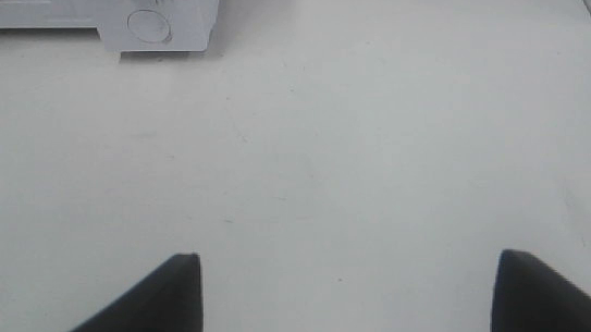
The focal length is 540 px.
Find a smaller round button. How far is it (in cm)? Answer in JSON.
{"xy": [148, 24], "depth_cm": 48.1}
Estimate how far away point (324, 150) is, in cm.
45.6
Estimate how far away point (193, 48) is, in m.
0.50
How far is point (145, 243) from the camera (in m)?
0.40
